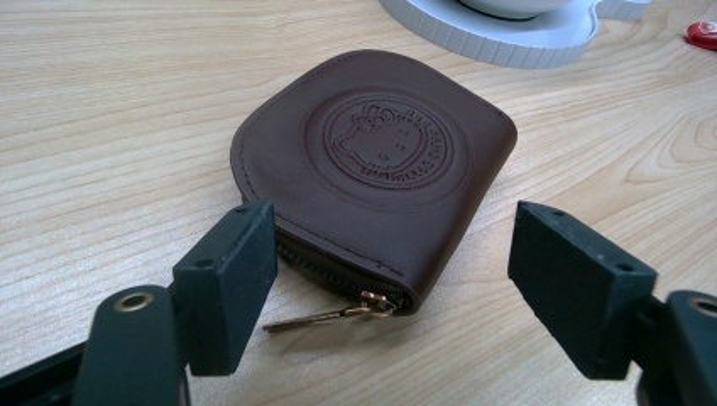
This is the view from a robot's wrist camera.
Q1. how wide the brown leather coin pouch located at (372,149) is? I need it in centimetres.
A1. 9 centimetres

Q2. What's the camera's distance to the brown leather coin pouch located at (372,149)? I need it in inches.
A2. 5 inches

